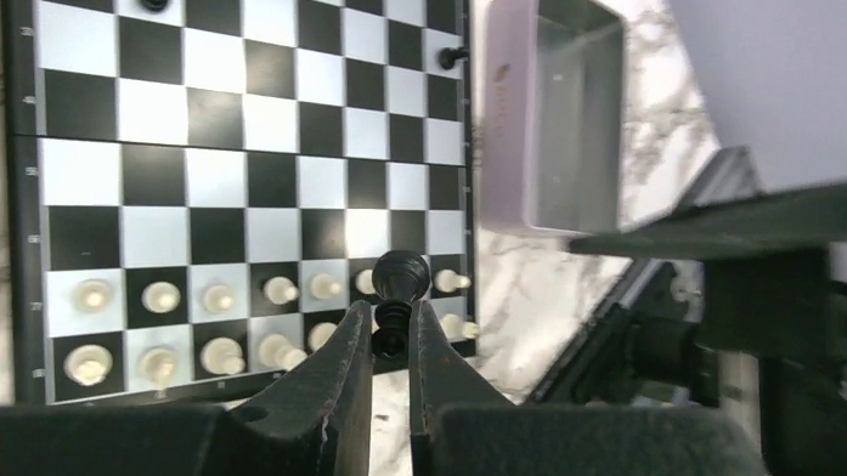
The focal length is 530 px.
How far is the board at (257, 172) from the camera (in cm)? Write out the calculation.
Physical span ≈ 27.3 cm
Edges: (9, 178), (470, 167)
Span in pixels = √((470 − 9)² + (178 − 167)²) = 461 px
Depth = focal length × physical span / span in pixels = 530 × 27.3 / 461 = 31.4 cm
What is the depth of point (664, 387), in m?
0.532
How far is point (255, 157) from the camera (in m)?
0.302
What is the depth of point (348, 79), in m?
0.335
